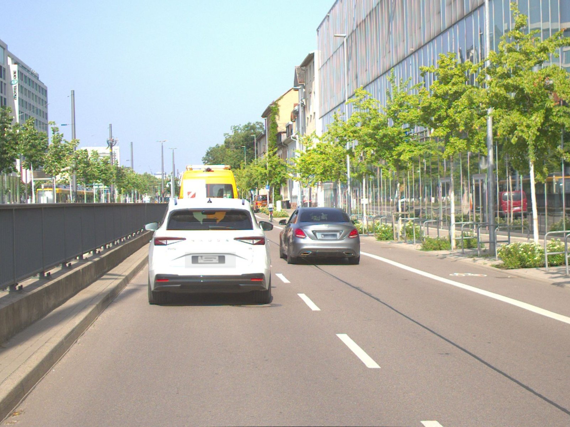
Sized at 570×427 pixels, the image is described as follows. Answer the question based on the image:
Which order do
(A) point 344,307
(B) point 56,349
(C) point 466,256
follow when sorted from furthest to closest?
(C) point 466,256 → (A) point 344,307 → (B) point 56,349

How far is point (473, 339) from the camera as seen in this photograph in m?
14.8

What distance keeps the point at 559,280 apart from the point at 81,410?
17.3 meters

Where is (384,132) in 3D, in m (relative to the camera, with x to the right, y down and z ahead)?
(3.95, -3.21, 48.34)

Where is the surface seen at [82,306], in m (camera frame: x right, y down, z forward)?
(-2.91, 1.33, 17.63)

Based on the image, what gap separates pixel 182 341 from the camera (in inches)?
572

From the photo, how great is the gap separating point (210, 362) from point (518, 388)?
3.34 meters

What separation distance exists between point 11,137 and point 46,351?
46255 mm

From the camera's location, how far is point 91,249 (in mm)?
21354

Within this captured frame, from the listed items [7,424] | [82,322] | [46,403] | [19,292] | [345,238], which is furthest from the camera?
[345,238]

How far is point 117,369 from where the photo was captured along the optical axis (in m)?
12.2

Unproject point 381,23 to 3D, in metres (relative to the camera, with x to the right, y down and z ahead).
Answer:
(6.26, -12.31, 79.32)

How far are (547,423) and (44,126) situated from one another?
60462 millimetres

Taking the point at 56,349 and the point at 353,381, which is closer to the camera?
the point at 353,381

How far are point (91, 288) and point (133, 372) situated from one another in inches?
294

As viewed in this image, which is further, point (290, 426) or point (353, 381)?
point (353, 381)

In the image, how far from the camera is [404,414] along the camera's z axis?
9.52 m

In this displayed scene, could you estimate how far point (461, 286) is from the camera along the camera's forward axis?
24307mm

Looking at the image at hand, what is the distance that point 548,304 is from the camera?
65.8 ft

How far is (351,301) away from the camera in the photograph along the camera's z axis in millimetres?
20272

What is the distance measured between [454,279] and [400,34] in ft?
153

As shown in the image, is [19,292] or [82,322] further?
[82,322]

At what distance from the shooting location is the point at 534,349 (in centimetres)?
1383
